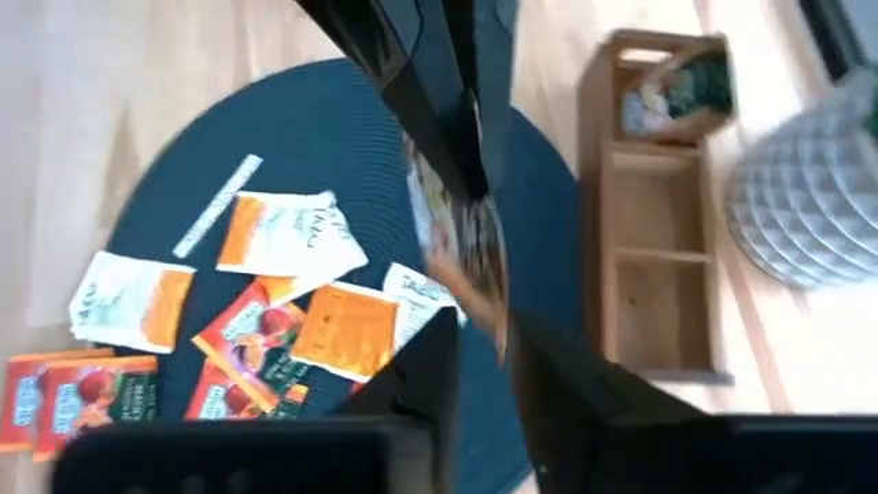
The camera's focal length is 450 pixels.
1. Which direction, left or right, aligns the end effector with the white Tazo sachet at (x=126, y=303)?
left
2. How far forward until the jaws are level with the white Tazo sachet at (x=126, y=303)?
approx. 19.3 cm
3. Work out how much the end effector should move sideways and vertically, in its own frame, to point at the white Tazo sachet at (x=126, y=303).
left 24.7 cm, down 9.8 cm
